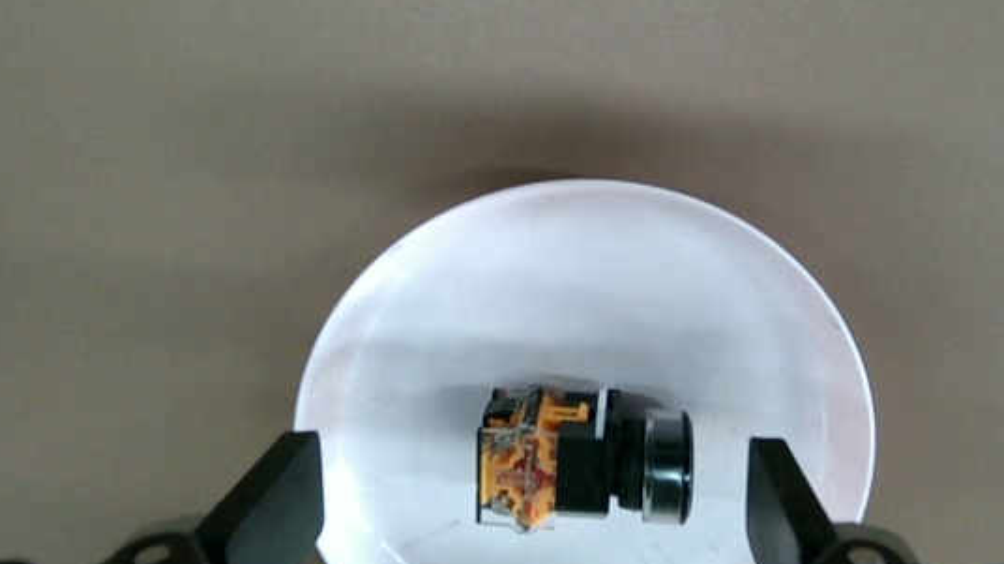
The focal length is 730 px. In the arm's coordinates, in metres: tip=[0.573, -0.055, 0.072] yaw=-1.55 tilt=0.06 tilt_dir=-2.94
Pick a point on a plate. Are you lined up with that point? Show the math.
Plate: at (585, 272)
Spot straight below the gripper: (551, 331)
Gap right in the picture: about 0.011 m
Gap up in the picture: about 0.021 m
Picture right, in the arm's axes = (cos(yaw), sin(yaw)) = (cos(-1.55), sin(-1.55)) = (0.021, -1.000)
Picture up, in the arm's axes = (-sin(yaw), cos(yaw)) = (1.000, 0.021)
Move = gap right * picture right + gap up * picture up = 0.011 * (0.021, -1.000) + 0.021 * (1.000, 0.021) = (0.021, -0.011) m
Goal = tip + move = (0.573, -0.055) + (0.021, -0.011) = (0.594, -0.066) m
Distance to move = sqrt(0.021^2 + (-0.011)^2) = 0.024 m
Lined up (within 0.02 m)? 0.024 >= 0.02, so no
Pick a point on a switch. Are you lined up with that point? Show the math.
Switch: at (575, 458)
Spot straight below the gripper: (551, 331)
Gap right in the picture: about 0.007 m
Gap up in the picture: about -0.030 m
Picture right, in the arm's axes = (cos(yaw), sin(yaw)) = (cos(-1.55), sin(-1.55)) = (0.021, -1.000)
Picture up, in the arm's axes = (-sin(yaw), cos(yaw)) = (1.000, 0.021)
Move = gap right * picture right + gap up * picture up = 0.007 * (0.021, -1.000) + (-0.030) * (1.000, 0.021) = (-0.030, -0.008) m
Goal = tip + move = (0.573, -0.055) + (-0.030, -0.008) = (0.543, -0.063) m
Distance to move = sqrt((-0.030)^2 + (-0.008)^2) = 0.031 m
Lined up (within 0.02 m)? 0.031 >= 0.02, so no
